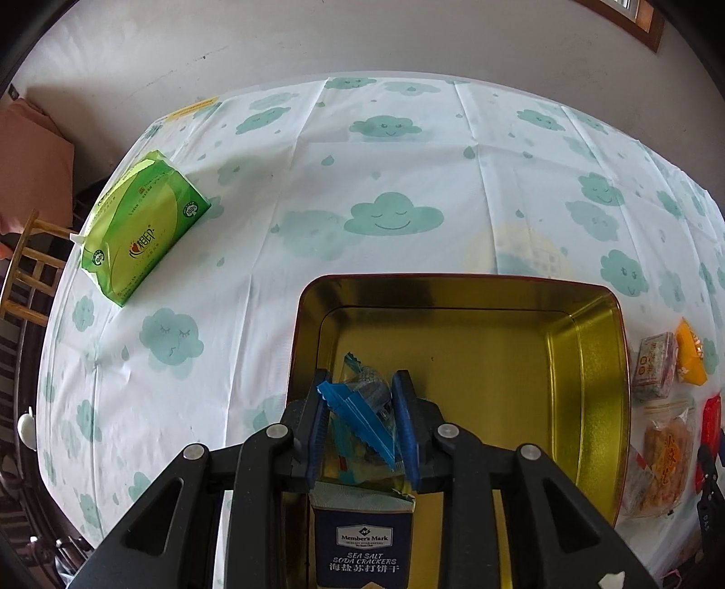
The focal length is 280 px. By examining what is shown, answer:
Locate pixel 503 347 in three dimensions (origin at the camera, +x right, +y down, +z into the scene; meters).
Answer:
(0.088, 0.025, 0.157)

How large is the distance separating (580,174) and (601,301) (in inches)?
7.15

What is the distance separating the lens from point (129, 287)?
0.635 feet

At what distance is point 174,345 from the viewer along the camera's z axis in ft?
0.593

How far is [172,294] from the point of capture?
195mm

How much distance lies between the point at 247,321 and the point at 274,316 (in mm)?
21

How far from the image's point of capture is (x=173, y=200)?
0.604ft

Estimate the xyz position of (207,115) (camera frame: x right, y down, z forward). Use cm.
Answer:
(-23.3, -29.3, 30.2)

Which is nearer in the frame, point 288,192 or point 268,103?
point 288,192

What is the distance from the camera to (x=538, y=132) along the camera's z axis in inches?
8.76

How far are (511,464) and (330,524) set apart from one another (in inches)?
4.15

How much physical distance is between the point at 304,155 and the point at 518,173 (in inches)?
7.80

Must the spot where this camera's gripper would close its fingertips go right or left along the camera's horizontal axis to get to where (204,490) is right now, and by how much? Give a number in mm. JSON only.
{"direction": "left", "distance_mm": 42}

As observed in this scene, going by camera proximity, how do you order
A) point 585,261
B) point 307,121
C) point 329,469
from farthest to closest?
point 307,121
point 585,261
point 329,469

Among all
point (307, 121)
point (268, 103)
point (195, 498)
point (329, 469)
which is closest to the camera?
point (195, 498)

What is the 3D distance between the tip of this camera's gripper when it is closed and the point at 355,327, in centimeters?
4.5

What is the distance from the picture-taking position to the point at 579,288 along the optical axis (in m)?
0.115

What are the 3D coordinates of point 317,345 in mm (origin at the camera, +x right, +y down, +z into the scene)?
(-22, 19, 143)

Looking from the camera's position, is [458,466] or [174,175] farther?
[174,175]

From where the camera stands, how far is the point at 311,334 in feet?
0.439

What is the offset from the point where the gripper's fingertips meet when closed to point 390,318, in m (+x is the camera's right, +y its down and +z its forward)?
(0.018, -0.028, 0.039)

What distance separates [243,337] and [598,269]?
279 mm

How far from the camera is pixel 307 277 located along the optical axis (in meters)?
0.186

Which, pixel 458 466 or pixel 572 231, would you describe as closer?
pixel 458 466

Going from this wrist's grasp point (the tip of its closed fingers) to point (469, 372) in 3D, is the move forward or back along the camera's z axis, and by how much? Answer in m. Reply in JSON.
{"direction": "forward", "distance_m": 0.024}

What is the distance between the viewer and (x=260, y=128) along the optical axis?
26.0cm

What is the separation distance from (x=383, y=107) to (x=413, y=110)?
0.108ft
